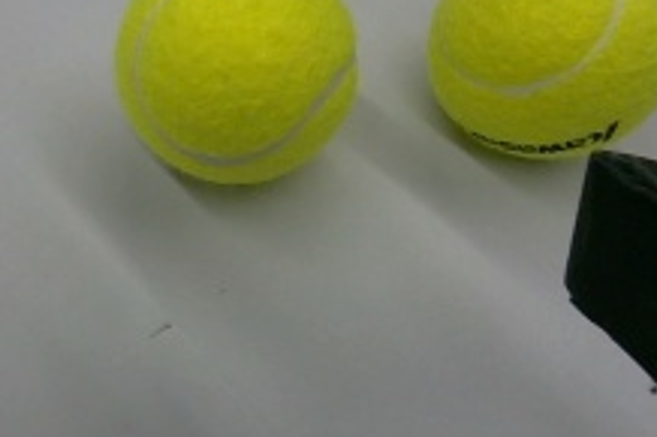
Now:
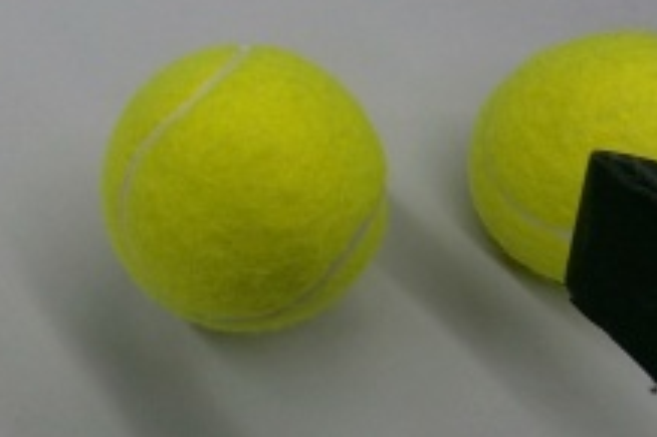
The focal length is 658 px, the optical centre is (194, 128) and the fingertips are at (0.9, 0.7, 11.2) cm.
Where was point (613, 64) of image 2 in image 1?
out of view
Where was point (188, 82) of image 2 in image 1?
out of view
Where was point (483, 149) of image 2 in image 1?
[437, 34]
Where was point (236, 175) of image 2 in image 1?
[233, 21]
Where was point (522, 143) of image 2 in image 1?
[468, 18]
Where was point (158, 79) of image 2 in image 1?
out of view
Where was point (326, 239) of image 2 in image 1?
[309, 76]
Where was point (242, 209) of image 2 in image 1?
[238, 47]
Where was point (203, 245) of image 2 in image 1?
[206, 81]
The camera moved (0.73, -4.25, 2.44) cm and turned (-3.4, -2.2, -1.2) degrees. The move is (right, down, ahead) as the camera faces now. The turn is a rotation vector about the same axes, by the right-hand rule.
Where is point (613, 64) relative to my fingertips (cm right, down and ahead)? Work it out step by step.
Match in image 1: out of view, so can't triangulate
Depth ~ 14.5 cm
Right of the camera = (x - centre x) * depth / focal length = (613 - 194) * 14.5 / 658 = 9.2 cm
Down from the camera = (y - centre y) * depth / focal length = (64 - 128) * 14.5 / 658 = -1.4 cm
Offset = (right, down, depth) - fingertips = (9.2, -1.4, 14.5) - (0.9, 0.7, 11.2) = (8.3, -2.1, 3.3) cm
Between the fingers? no
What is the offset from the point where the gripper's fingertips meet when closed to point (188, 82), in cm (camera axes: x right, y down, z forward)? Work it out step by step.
Match in image 1: out of view, so can't triangulate
Depth ~ 13.8 cm
Right of the camera = (x - centre x) * depth / focal length = (188 - 194) * 13.8 / 658 = -0.1 cm
Down from the camera = (y - centre y) * depth / focal length = (82 - 128) * 13.8 / 658 = -1.0 cm
Offset = (right, down, depth) - fingertips = (-0.1, -1.0, 13.8) - (0.9, 0.7, 11.2) = (-1.0, -1.7, 2.6) cm
Between the fingers? no
